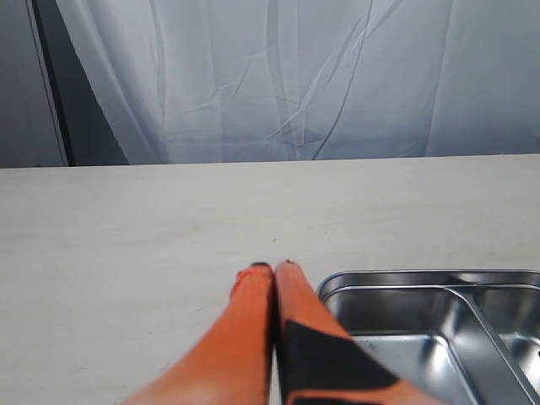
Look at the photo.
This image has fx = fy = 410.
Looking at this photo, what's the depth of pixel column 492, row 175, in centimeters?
66.5
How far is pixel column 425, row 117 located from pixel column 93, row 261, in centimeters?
62.2
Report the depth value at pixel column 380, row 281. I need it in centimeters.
34.5
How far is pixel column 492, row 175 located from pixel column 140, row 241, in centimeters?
54.1
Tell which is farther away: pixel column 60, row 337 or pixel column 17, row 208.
pixel column 17, row 208
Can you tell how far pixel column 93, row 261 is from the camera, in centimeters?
45.1
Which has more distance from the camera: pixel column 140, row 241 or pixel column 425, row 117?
pixel column 425, row 117
